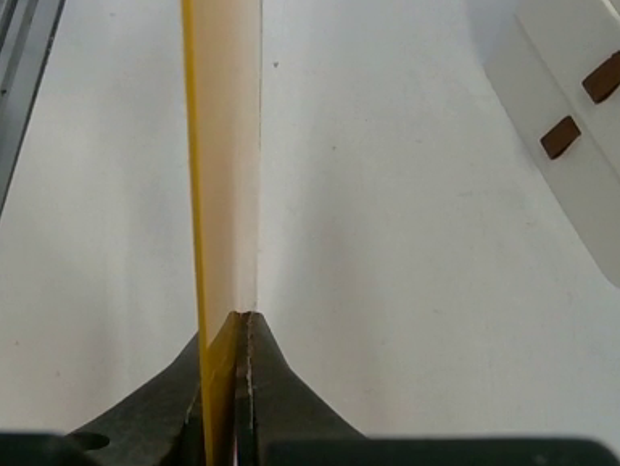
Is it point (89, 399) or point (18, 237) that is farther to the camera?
point (18, 237)

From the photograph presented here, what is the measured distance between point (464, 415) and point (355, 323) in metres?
0.104

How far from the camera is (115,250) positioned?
48.2 centimetres

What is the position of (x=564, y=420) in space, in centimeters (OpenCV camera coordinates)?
(19.1, 14.1, 48.1)

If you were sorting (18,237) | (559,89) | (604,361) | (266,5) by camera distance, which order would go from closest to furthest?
(18,237), (604,361), (559,89), (266,5)

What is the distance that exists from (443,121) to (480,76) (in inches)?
3.00

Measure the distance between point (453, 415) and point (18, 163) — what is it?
39.6 cm

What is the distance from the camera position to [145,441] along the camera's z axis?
73mm

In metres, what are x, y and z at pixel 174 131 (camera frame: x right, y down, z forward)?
(-0.118, -0.088, 0.547)

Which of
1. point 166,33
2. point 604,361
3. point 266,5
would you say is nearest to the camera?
point 604,361

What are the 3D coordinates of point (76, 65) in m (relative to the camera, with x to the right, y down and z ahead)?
(-0.212, -0.152, 0.564)

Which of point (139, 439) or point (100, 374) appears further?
point (100, 374)

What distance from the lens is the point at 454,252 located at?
53.8cm

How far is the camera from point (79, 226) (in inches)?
19.16

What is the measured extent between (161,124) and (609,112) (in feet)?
1.190

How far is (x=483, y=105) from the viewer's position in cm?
62.6

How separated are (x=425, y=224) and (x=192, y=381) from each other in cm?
46.3

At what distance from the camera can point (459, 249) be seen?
1.770 feet

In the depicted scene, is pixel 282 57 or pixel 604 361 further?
pixel 282 57

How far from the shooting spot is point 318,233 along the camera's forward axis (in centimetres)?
52.3

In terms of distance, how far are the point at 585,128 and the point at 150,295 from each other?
374 millimetres

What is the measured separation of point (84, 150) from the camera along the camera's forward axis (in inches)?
20.54

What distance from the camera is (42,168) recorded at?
506 millimetres
